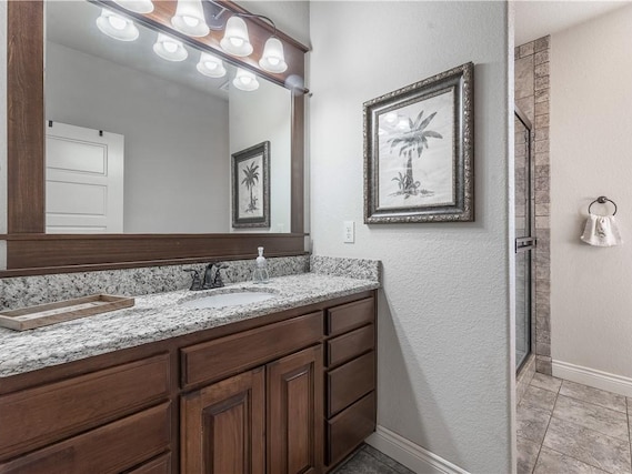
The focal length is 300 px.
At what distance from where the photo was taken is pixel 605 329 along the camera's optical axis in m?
2.14

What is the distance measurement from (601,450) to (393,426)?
1.11m

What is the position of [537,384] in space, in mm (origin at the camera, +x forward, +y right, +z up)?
(2254, 1708, -1140)

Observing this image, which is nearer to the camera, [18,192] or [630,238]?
[18,192]

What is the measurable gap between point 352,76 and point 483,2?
720 millimetres

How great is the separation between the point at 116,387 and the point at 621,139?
3.17m

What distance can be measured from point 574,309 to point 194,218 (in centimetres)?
282

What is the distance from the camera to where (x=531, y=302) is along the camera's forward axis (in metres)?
2.42

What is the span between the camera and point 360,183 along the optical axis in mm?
1735

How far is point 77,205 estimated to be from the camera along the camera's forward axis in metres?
1.25

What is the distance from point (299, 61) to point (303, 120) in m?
0.39

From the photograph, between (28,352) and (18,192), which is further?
(18,192)

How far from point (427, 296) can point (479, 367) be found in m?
0.37

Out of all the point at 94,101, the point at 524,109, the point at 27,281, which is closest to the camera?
the point at 27,281

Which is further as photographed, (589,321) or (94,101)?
(589,321)

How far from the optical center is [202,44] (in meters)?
1.59

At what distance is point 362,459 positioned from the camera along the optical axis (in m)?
1.59

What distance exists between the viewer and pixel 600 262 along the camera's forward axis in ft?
7.10

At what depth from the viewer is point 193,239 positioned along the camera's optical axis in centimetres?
157

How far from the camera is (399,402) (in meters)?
1.57

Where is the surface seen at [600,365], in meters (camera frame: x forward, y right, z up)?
(2.16, 2.12, -0.96)

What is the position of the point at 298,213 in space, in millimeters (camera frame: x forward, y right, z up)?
(1998, -113, 154)

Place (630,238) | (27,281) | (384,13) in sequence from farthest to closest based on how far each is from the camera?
(630,238) > (384,13) > (27,281)
